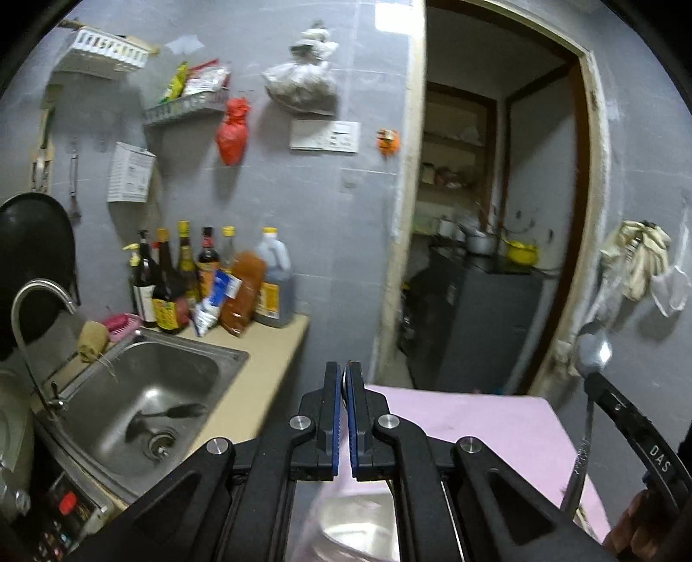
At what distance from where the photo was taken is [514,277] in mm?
1042

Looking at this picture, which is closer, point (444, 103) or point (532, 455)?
point (532, 455)

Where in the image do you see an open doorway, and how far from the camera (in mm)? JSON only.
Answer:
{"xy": [497, 259], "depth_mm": 1269}

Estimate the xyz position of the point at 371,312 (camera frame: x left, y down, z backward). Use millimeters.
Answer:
(-85, 33, -759)

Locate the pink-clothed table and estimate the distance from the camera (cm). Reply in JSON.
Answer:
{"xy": [497, 432], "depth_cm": 39.4}

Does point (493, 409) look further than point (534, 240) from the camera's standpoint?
No

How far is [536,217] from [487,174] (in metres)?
0.654

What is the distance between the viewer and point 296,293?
751mm

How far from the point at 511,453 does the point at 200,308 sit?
0.764 meters

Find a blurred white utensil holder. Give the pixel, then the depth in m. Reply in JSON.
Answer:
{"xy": [358, 522], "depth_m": 0.175}

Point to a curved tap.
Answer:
(43, 282)

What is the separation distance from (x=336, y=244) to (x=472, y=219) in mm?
1522

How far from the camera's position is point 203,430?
34.9cm

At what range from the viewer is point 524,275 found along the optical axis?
1.044 m

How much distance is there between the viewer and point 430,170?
5.687 feet

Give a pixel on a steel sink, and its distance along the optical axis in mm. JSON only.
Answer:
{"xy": [143, 389], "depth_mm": 521}

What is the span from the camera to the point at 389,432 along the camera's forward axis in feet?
0.229

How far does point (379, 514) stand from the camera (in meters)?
0.184

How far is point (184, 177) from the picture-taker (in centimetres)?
64.4

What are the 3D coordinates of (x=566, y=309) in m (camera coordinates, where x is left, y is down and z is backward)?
(-0.833, 0.030, -0.726)

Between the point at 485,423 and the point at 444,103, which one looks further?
the point at 444,103

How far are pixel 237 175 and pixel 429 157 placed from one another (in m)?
1.622
